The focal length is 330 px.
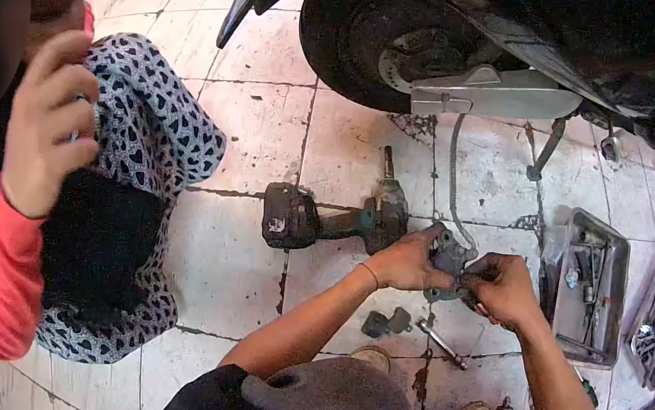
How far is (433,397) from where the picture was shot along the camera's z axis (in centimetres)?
55.6

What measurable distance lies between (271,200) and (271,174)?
10.5 centimetres

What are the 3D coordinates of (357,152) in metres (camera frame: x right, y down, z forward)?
(0.068, -0.118, 0.729)

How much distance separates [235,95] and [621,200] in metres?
1.186

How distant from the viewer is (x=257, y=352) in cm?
35.1

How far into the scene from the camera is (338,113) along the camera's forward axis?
0.760 m

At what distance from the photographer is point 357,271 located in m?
0.400

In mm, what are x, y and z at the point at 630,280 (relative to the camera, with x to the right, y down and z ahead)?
(858, 232, 612)

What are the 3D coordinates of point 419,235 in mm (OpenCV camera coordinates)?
(130, 44, 450)

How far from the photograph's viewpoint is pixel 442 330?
614mm

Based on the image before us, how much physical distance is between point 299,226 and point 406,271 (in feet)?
0.801

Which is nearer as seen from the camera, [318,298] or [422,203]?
[318,298]

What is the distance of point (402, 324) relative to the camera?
613 millimetres

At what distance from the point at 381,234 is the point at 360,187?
0.136 meters

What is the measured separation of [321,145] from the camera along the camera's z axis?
0.726 metres

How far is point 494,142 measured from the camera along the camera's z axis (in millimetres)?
756

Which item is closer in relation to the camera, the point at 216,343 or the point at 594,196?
the point at 216,343

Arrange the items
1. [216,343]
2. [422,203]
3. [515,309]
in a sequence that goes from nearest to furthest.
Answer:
[515,309]
[216,343]
[422,203]

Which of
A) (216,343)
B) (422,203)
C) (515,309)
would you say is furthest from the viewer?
(422,203)

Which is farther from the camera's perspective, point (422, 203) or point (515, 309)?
point (422, 203)

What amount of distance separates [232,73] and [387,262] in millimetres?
642

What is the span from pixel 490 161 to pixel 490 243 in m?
0.211

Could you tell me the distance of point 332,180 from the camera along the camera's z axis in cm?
70.3
